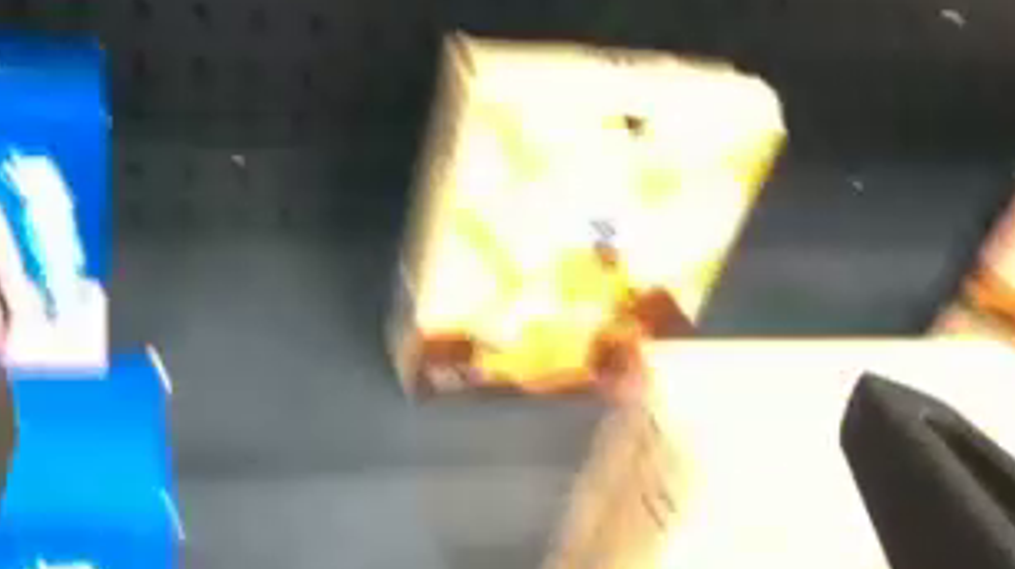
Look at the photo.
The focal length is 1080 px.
The true width of the yellow box @ (603, 150) is 13.1 cm.
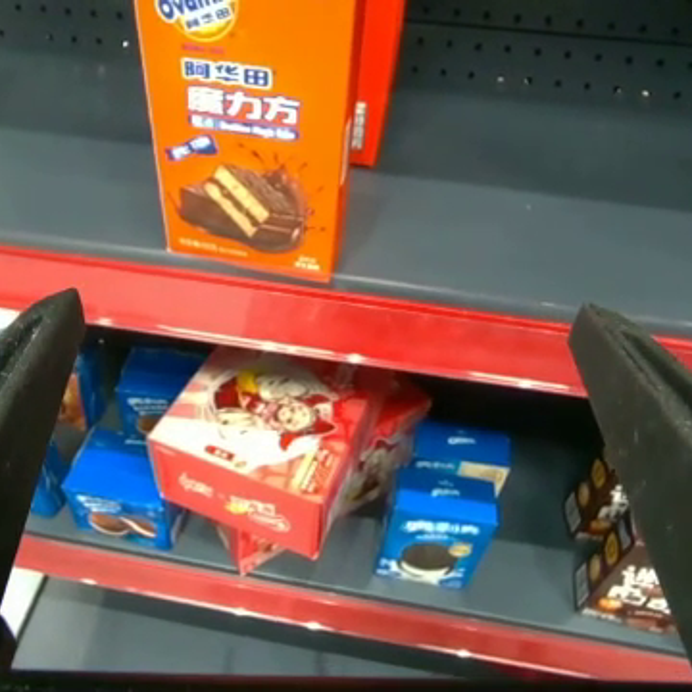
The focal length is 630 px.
The true width of the blue cookie box @ (441, 506) is 9.9 cm.
